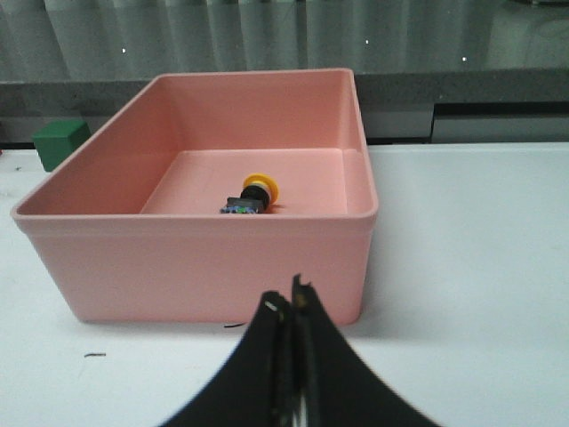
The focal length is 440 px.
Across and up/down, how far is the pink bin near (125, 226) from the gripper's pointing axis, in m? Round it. 0.10 m left and 0.04 m down.
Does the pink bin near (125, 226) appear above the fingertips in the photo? Yes.
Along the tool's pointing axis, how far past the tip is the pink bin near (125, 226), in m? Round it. ~0.16 m.
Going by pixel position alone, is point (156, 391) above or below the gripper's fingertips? Below.
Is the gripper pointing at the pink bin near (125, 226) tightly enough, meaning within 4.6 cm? No.
